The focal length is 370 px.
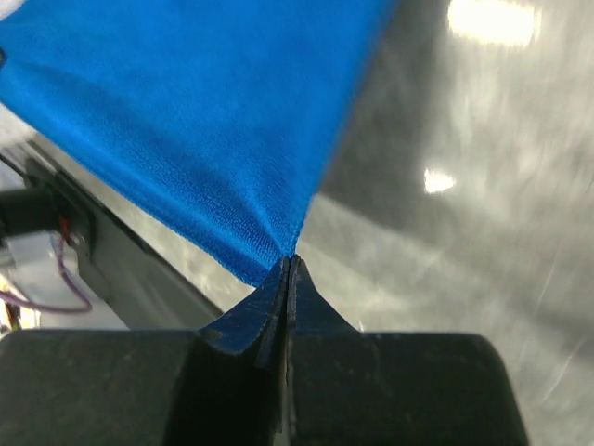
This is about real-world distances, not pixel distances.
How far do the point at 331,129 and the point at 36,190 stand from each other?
0.448m

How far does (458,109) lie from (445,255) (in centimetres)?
6.8

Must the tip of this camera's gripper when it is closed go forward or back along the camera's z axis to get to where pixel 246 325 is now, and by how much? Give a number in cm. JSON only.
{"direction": "back", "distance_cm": 6.9}

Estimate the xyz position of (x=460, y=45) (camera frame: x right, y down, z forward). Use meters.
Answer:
(0.066, -0.074, 0.152)

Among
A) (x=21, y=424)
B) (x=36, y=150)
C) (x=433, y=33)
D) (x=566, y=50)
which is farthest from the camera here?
(x=36, y=150)

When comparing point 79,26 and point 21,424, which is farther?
point 79,26

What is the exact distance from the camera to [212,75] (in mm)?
204

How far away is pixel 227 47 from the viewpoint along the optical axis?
19.7 cm

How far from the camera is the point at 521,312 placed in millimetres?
161

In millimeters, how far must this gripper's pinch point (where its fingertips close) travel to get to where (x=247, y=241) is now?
33

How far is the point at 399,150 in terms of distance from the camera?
17.9 cm

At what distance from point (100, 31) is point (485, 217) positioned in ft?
0.876

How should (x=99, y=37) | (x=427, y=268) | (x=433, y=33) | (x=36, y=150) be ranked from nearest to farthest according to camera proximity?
(x=433, y=33), (x=427, y=268), (x=99, y=37), (x=36, y=150)

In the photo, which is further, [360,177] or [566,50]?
[360,177]

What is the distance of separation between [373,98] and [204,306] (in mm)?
229

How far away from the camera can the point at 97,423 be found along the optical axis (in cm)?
2.9

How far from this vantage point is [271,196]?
0.567ft

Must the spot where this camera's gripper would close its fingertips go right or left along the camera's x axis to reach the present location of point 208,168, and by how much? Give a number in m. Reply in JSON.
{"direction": "left", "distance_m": 0.047}

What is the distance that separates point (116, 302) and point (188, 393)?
0.468 metres

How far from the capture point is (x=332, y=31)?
0.546 feet

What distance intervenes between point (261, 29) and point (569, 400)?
0.736 ft

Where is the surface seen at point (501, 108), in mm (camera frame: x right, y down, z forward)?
(81, -46, 148)

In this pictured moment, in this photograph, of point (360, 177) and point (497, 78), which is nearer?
point (497, 78)

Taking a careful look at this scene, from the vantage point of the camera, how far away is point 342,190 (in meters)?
0.205

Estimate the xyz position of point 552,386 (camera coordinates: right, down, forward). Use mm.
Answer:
(110, 73, 160)

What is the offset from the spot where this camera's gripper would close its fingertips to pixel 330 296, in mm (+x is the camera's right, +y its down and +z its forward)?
(22, 29, 79)

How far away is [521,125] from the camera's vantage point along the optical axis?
0.476 ft
